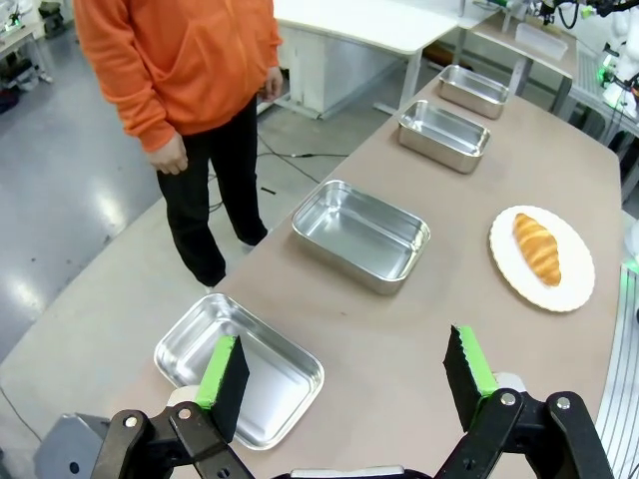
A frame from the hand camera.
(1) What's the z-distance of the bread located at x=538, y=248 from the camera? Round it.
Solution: 53 cm.
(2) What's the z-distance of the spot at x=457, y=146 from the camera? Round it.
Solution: 73 cm.
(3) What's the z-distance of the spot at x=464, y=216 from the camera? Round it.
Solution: 61 cm.
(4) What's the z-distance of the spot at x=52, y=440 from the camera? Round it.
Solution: 68 cm.
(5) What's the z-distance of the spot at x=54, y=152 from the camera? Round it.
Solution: 205 cm.
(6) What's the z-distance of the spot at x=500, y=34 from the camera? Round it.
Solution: 143 cm.
